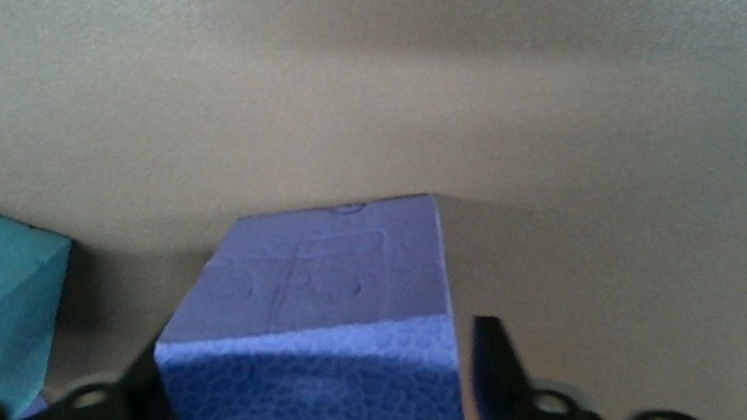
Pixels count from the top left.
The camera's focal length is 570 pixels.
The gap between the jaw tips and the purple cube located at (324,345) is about 58 millimetres.
